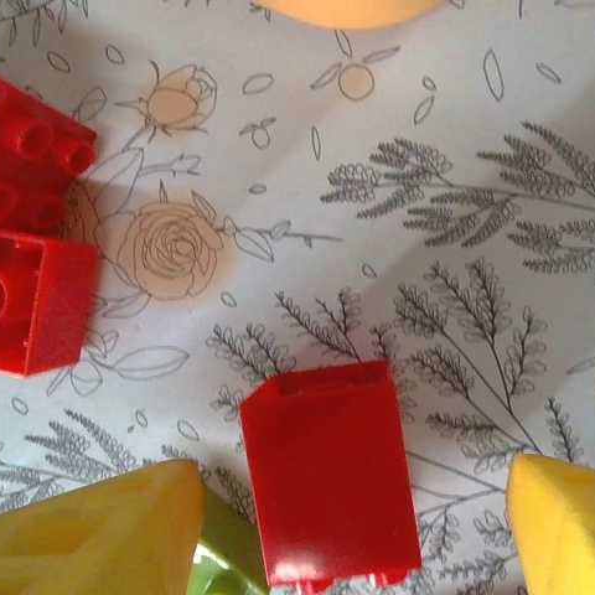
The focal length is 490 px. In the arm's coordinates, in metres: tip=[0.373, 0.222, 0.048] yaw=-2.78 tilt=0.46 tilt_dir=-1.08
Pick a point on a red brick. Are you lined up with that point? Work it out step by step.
Red brick: at (330, 477)
Spot straight below the gripper: (355, 481)
Gap right in the image ≈ -0.005 m
Gap up in the image ≈ 0.001 m
Image right, in the arm's axes = (cos(yaw), sin(yaw)) = (cos(-2.78), sin(-2.78)) = (-0.935, -0.354)
Image up, in the arm's axes = (-sin(yaw), cos(yaw)) = (0.354, -0.935)
Move = gap right * image right + gap up * image up = -0.005 * (-0.935, -0.354) + 0.001 * (0.354, -0.935) = (0.005, 0.001) m
Target = tip + move = (0.373, 0.222) + (0.005, 0.001) = (0.378, 0.223) m
Length of the move = sqrt(0.005^2 + 0.001^2) = 0.005 m
Lined up (within 0.02 m)? 0.005 < 0.02, so yes
